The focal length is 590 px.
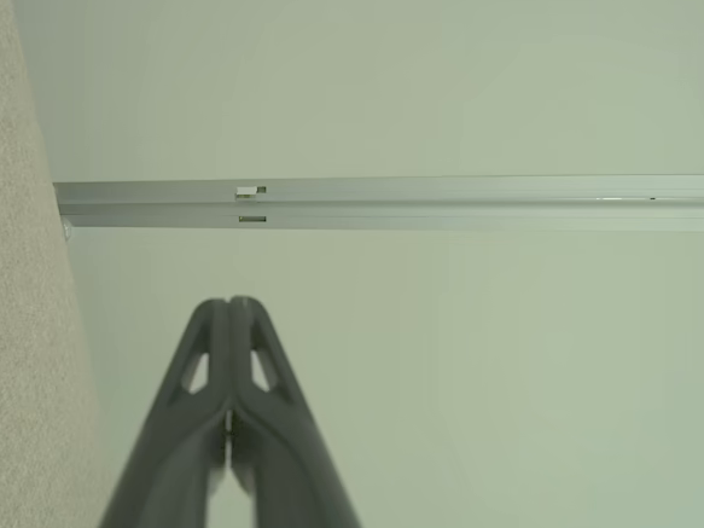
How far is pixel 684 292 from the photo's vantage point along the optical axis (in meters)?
0.817

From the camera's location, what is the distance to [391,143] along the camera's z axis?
66.7cm

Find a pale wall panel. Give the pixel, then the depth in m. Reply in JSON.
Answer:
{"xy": [465, 27], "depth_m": 0.620}

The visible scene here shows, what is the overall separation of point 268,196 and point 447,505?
580 mm

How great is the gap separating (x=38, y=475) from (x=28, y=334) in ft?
0.278

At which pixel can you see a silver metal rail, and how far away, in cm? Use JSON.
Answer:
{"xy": [523, 204], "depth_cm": 72.7}

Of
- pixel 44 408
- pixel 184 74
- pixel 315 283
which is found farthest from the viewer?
pixel 315 283

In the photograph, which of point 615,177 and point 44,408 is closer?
point 44,408

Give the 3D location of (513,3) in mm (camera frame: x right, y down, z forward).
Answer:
(151, -248, 621)

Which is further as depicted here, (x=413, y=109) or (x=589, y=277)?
(x=589, y=277)

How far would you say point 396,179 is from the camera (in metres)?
0.688

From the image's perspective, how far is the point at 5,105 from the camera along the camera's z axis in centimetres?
28.6

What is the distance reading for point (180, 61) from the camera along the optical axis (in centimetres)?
60.2

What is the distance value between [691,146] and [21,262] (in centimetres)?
69.3

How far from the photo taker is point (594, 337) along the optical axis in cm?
83.1

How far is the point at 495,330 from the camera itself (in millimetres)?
808

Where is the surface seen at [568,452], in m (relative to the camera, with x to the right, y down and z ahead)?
(0.304, 0.273, 0.926)

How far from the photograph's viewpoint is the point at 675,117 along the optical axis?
0.705 meters

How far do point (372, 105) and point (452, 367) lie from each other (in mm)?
373
